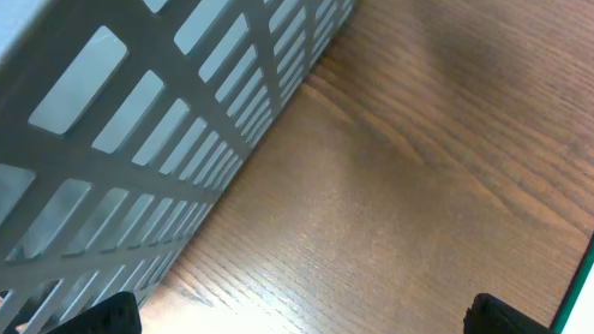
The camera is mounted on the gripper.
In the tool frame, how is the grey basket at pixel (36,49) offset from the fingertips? left 5.5 centimeters, up 6.0 centimeters and forward 1.5 centimeters
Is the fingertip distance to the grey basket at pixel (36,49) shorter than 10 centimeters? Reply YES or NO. YES
